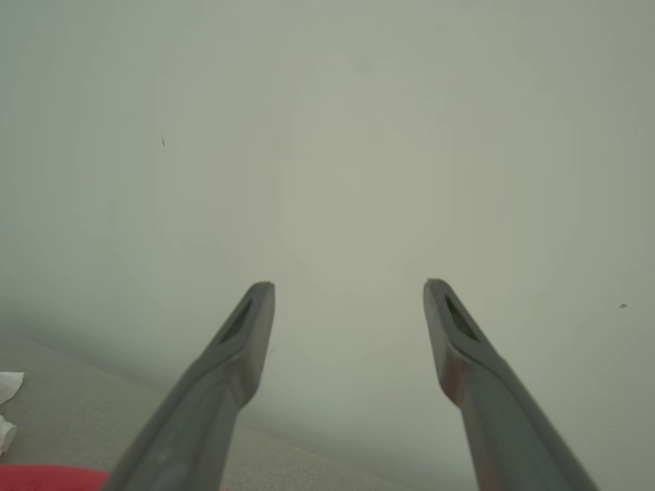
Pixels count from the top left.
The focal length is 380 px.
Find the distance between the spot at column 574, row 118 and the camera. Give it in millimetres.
336mm.
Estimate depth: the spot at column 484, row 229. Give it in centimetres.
Depth: 38cm.
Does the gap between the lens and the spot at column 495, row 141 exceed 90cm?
No.
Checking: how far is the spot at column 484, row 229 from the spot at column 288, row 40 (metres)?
It's about 0.29m.
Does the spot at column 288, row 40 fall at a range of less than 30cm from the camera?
No.
